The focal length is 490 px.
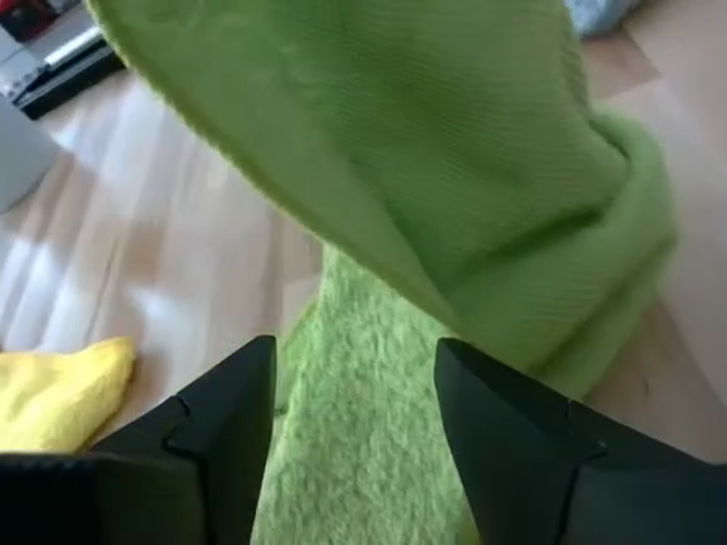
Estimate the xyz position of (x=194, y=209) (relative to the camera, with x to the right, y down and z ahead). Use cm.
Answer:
(-10.8, -4.0, 30.4)

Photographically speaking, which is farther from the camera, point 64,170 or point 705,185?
point 64,170

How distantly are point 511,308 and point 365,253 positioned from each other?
0.047 meters

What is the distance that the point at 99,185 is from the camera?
1.254 ft

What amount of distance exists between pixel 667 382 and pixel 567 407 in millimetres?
100

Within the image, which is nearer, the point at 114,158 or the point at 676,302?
the point at 676,302

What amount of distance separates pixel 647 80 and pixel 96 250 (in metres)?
0.333

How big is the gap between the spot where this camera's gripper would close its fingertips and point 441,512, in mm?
59

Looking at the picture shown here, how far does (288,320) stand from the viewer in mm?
225

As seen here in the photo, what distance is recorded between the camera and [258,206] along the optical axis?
27.9 cm

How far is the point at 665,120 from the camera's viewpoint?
200 mm

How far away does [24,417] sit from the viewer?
23.9cm

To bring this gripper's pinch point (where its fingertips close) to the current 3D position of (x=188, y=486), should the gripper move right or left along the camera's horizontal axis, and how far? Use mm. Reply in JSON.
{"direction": "left", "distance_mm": 19}

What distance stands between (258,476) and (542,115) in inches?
3.96

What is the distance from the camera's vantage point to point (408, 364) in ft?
0.547

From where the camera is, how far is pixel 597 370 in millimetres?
149

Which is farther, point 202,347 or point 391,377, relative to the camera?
point 202,347

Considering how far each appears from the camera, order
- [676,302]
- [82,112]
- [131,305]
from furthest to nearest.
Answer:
[82,112] > [131,305] > [676,302]

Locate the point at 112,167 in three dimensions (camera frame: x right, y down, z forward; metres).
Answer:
(-0.208, -0.087, 0.388)

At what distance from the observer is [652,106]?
0.674 ft

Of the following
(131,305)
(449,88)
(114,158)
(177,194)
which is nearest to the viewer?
(449,88)

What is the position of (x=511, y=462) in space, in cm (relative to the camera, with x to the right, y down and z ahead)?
(2.2, 2.8, 7.5)

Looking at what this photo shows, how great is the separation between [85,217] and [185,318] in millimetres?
176

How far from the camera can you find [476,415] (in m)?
0.086

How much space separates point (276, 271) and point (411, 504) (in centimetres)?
13.6

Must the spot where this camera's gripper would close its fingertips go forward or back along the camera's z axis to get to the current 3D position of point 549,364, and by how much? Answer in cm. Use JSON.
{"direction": "forward", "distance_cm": 3.4}

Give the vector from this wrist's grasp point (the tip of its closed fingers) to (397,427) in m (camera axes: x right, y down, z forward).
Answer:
(0.010, 0.029, 0.046)
